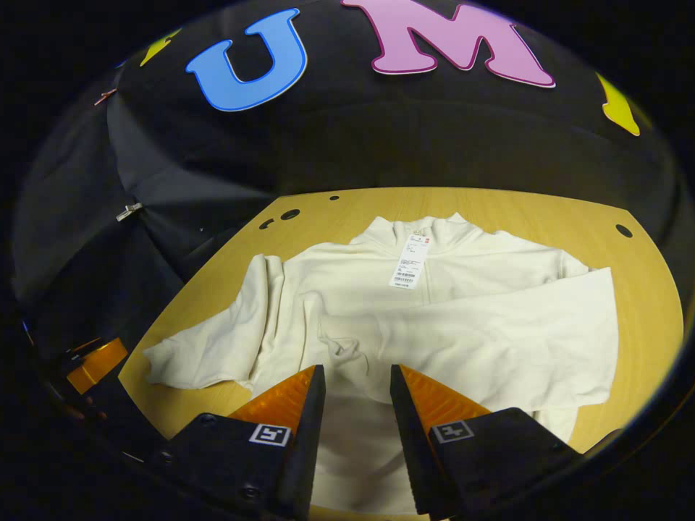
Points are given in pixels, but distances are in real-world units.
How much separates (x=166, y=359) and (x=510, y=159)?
81.1cm

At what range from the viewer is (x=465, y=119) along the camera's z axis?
33.3 cm

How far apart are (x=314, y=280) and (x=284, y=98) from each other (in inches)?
17.47

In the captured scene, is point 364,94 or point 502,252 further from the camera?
point 364,94

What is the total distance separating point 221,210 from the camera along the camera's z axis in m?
0.699

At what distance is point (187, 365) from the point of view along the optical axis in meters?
0.263

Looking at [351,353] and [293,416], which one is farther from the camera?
[351,353]

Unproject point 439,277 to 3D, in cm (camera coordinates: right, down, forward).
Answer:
(12.7, 2.6, 30.3)

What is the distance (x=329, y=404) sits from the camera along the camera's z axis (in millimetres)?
186

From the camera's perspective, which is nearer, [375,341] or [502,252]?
[375,341]

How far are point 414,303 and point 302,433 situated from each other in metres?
0.236

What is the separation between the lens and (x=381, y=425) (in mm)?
159

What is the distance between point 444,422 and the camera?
0.069 metres

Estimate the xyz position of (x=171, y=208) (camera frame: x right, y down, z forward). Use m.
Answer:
(-0.610, -0.211, 0.617)

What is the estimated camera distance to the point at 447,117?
346mm

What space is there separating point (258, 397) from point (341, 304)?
0.219 meters

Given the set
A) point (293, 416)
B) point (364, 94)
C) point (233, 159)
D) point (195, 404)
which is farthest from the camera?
point (233, 159)

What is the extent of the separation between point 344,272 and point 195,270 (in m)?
0.716

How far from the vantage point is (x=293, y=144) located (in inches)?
19.43

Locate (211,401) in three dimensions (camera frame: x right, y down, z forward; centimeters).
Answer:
(-18.8, 21.6, 21.8)

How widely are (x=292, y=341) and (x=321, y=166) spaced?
480 mm

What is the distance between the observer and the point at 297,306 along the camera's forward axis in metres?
0.316

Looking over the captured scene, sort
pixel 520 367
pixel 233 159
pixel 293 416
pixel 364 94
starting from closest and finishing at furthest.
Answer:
pixel 293 416
pixel 520 367
pixel 364 94
pixel 233 159
